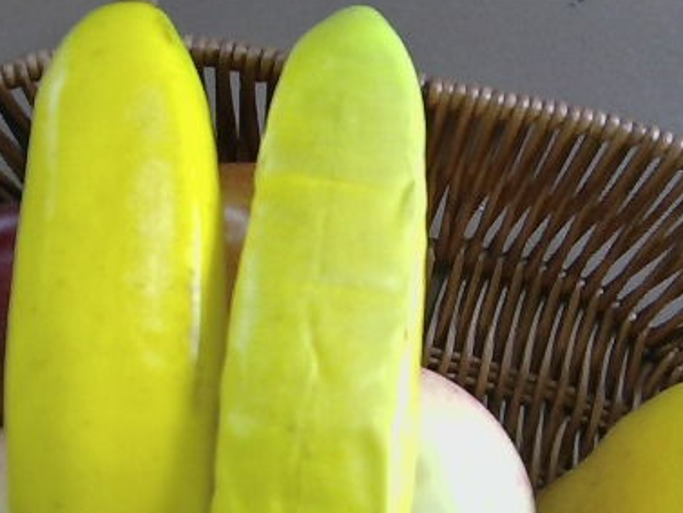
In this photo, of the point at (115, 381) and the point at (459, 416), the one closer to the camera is the point at (115, 381).
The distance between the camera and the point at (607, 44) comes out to 257 millimeters.
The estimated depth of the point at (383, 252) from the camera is 145 millimeters.
